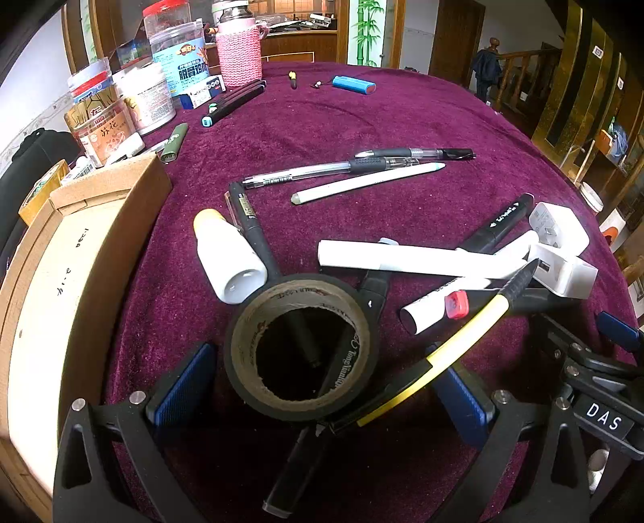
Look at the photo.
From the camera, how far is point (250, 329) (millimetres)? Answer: Approximately 96 millimetres.
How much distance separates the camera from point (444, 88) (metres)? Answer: Maybe 0.399 metres.
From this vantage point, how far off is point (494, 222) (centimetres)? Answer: It's about 14.2 centimetres away.
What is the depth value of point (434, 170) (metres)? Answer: It's about 0.193 metres away.
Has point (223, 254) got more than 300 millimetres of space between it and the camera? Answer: No
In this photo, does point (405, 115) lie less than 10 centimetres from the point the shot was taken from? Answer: No
